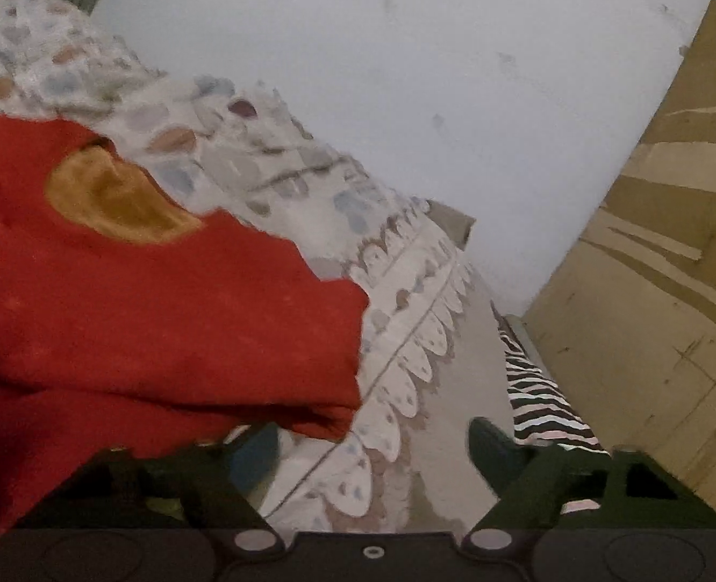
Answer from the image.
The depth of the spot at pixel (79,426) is 11.1 cm.
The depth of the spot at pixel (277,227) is 38.8 cm.
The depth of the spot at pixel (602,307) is 88.4 cm.
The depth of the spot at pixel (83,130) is 30.7 cm.
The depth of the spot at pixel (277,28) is 119.0 cm.
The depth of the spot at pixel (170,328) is 18.5 cm.
